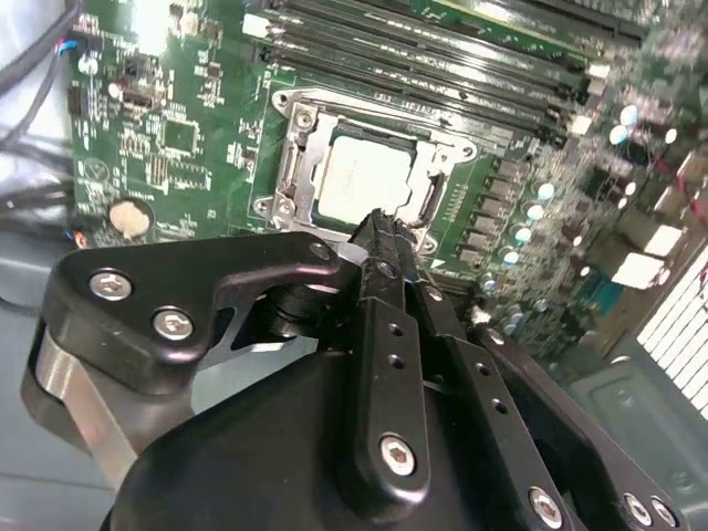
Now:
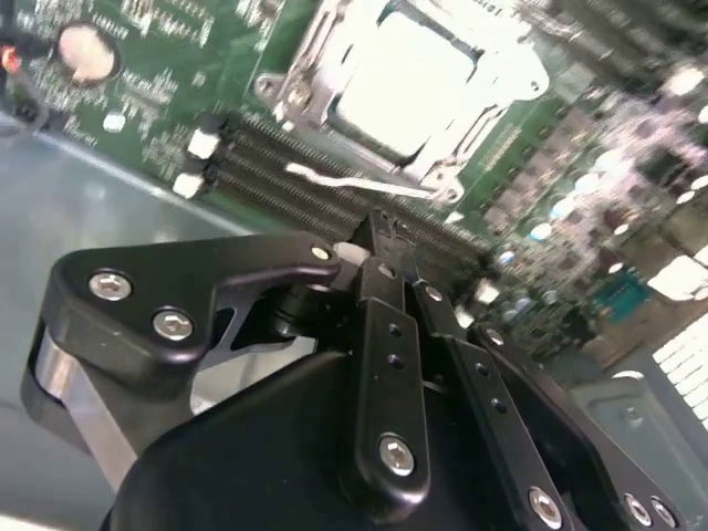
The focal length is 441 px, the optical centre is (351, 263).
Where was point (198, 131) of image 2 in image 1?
hidden
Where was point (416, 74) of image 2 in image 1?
[370, 171]
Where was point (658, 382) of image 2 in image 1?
[645, 361]
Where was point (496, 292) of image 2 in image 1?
[488, 315]
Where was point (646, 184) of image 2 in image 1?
[588, 199]
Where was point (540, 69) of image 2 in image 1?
[467, 137]
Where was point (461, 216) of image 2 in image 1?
[442, 261]
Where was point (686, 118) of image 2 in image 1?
[601, 142]
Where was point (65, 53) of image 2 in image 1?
[115, 222]
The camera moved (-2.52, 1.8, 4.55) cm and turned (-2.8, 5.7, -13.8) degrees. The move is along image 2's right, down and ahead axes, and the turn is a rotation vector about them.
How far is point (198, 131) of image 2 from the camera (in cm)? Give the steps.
Match in image 1: hidden, so can't triangulate
Depth: about 17.3 cm
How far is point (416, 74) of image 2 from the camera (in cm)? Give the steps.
Match in image 1: (370, 171)
Lens distortion: small
With the camera's turn undone = (370, 171) rotated by (2.8, -5.7, 13.8) degrees = (351, 151)
Parallax in y = 151 - 74 = 77 px
Pixels from centre = 151 - 263 = -112 px
Depth = (focal length * move down - pixels from centre * move ahead) / parallax = (441 * 1.8 - (-112) * 4.55) / 77 = (793.8 - (-509.6)) / 77 = 1303.4 / 77 = 16.9 cm
